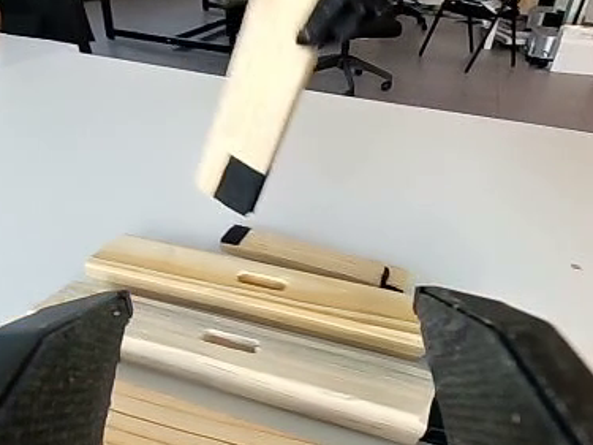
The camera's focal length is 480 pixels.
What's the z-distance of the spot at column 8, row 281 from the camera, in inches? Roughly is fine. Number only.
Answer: 11
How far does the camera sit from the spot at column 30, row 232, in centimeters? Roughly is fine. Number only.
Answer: 33
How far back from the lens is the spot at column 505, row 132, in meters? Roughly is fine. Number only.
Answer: 0.59
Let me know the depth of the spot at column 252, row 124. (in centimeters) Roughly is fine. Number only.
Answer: 19
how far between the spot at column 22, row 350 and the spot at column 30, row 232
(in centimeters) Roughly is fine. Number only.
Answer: 31
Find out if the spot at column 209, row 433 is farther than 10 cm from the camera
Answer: Yes
